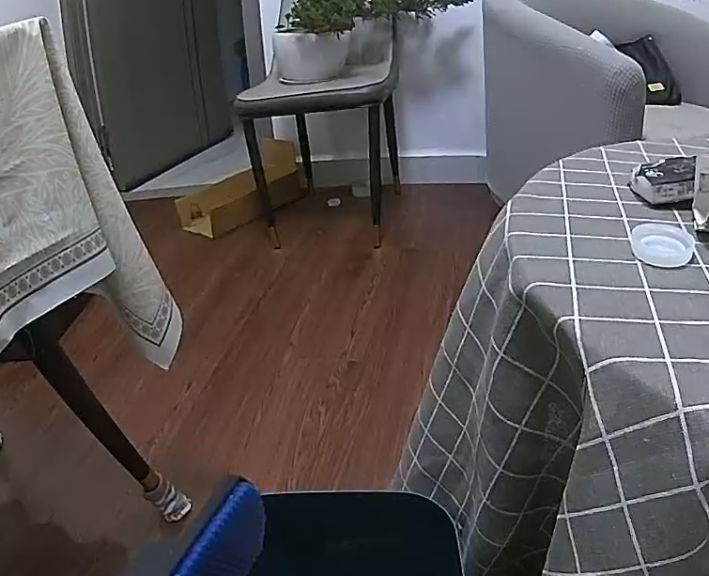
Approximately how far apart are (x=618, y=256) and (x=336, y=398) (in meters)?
0.784

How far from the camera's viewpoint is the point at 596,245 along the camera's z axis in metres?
0.334

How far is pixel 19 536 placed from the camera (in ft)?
2.733

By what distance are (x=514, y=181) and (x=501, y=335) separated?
106.6 cm

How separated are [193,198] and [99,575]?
133.6 cm

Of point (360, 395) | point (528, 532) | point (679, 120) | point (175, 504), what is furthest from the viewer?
point (679, 120)

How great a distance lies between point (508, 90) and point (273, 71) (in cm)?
76.2

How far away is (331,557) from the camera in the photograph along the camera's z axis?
1.773 feet

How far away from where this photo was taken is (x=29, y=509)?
0.886 meters

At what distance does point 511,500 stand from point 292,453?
0.612 m

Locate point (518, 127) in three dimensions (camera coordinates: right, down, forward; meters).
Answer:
(0.363, -0.373, 1.249)

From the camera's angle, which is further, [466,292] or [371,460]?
[371,460]

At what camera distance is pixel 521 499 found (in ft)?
1.246

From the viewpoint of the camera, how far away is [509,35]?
117.4 cm

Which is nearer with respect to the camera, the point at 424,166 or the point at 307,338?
the point at 307,338

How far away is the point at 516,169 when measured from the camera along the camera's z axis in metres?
1.303

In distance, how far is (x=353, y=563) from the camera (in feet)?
1.784

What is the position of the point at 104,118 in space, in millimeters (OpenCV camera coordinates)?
(-1105, -718, 2256)

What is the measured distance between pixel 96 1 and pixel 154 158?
79.2 centimetres

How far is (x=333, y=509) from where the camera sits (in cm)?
50.2

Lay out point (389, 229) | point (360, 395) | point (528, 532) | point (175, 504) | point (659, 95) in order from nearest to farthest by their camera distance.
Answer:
point (528, 532) → point (175, 504) → point (360, 395) → point (659, 95) → point (389, 229)

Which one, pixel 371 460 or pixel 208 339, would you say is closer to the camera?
pixel 371 460

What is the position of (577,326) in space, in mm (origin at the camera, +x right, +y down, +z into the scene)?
(107, 18, 264)
